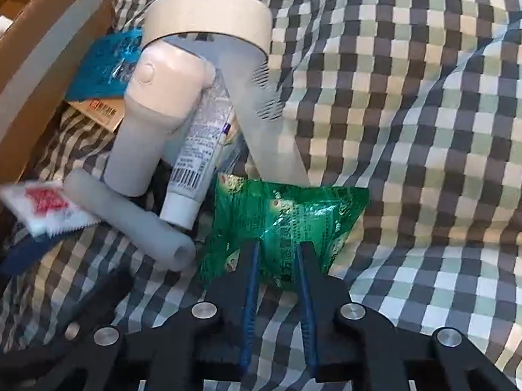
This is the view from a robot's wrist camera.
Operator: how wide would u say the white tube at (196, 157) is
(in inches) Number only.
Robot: 0.9
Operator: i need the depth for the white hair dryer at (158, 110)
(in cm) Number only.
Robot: 14.5
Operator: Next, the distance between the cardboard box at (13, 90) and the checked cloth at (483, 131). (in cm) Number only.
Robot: 28.2
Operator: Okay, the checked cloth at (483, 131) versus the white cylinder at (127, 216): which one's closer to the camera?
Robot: checked cloth
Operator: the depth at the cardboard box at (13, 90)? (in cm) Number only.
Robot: 16.1
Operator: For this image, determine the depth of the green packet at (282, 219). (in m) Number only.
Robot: 0.130
